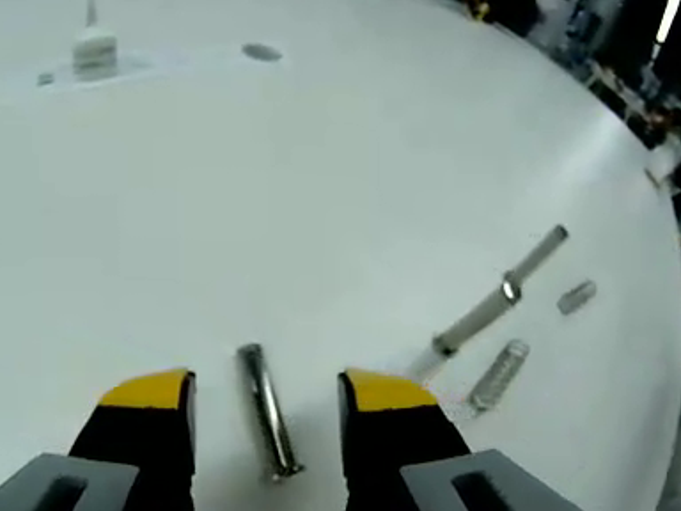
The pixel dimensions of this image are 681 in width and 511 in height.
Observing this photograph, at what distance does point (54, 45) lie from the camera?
0.232 meters

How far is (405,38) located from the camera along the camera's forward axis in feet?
1.812

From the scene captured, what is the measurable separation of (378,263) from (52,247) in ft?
0.586

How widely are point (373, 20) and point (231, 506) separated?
67.8 cm

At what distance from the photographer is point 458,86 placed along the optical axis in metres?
0.485

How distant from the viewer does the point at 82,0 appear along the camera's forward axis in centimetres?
30.0

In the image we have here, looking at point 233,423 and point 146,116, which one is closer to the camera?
point 233,423

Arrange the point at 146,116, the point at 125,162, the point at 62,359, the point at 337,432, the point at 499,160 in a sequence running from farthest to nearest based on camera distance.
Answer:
1. the point at 499,160
2. the point at 146,116
3. the point at 125,162
4. the point at 337,432
5. the point at 62,359

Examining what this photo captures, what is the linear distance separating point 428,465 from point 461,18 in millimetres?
1245

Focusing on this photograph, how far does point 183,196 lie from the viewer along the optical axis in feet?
0.642

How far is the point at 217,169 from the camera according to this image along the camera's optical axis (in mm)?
218

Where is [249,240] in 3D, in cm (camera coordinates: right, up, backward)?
(-4.8, 0.8, -19.6)

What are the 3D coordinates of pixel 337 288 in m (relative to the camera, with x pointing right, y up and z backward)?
(-0.001, -0.017, -0.200)

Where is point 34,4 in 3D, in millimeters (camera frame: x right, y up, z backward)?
(-362, 300, -265)

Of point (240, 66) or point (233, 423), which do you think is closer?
point (233, 423)

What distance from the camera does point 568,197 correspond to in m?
0.403

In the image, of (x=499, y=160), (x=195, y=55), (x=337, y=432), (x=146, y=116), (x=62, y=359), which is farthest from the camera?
(x=499, y=160)

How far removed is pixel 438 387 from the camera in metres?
0.187

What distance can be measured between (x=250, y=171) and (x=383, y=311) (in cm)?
11.8

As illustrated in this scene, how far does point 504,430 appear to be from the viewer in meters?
0.185

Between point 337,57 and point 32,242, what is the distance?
36.9 cm

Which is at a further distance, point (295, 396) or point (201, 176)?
point (201, 176)
